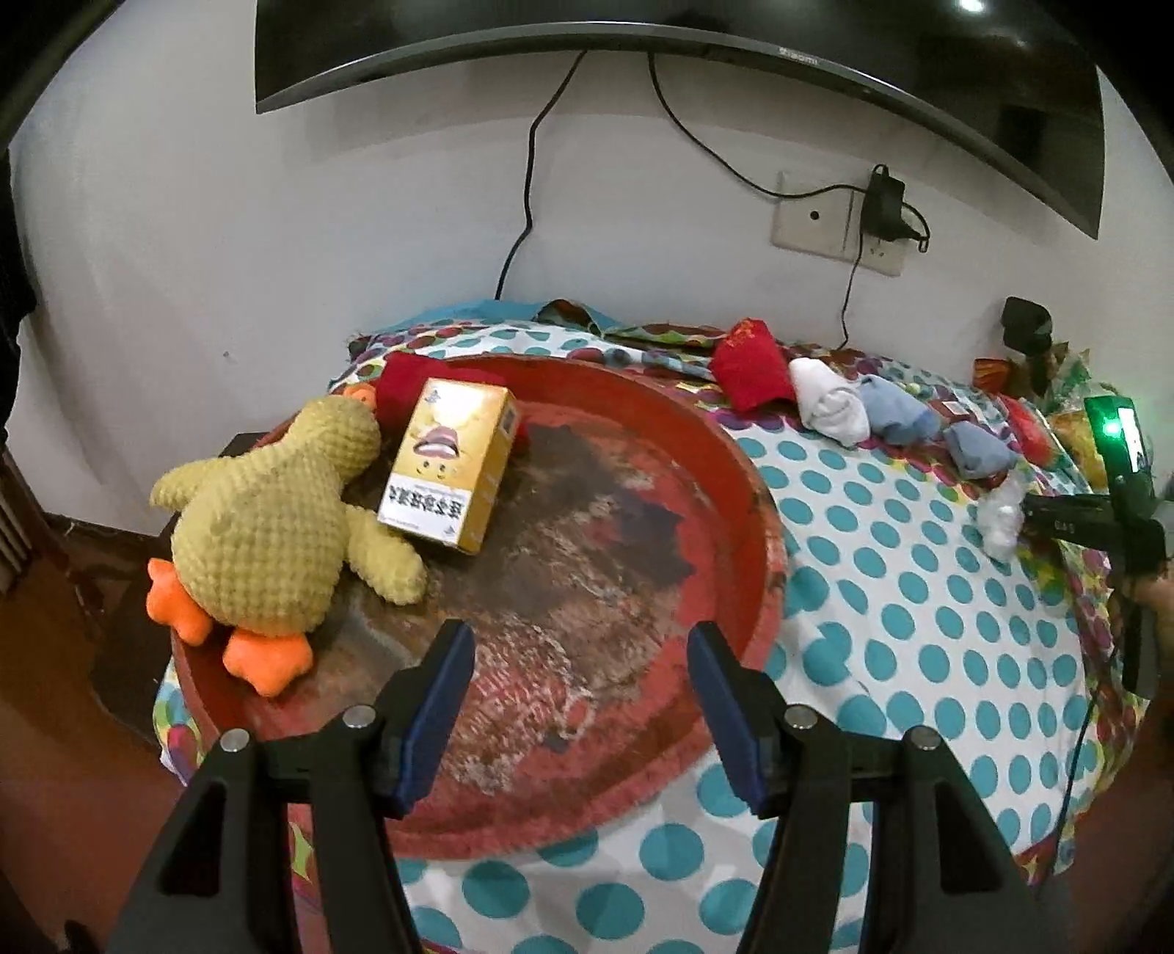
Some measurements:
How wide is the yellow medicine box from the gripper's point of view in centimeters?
5.8 centimeters
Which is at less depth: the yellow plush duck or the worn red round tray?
the yellow plush duck
